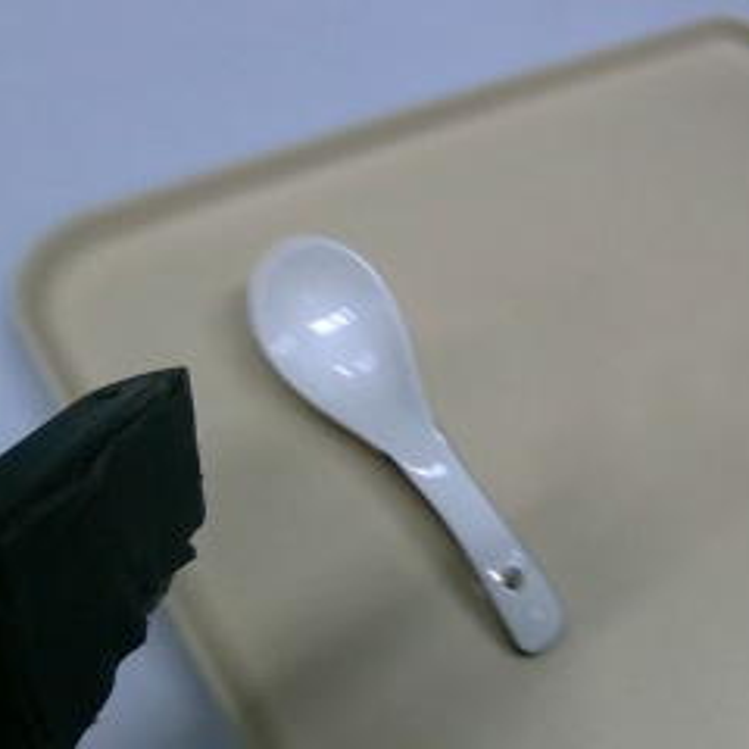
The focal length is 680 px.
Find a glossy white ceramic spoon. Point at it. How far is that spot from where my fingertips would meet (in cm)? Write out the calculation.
Where the fingertips would meet: at (516, 419), depth ≈ 11.4 cm
Glossy white ceramic spoon: at (323, 310), depth ≈ 20.5 cm
Forward = object depth − fingertip depth = 20.5 − 11.4 = 9.1 cm
Right of the fingertips ≈ -5.1 cm
Down from the fingertips ≈ -2.7 cm
Distance = √(forward² + right² + down²) = √(9.1² + (-5.1)² + (-2.7)²) = 10.8 cm
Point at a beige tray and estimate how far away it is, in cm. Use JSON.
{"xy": [666, 248], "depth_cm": 27.6}
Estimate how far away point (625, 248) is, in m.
0.27
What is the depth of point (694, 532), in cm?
21.4
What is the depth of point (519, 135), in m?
0.29
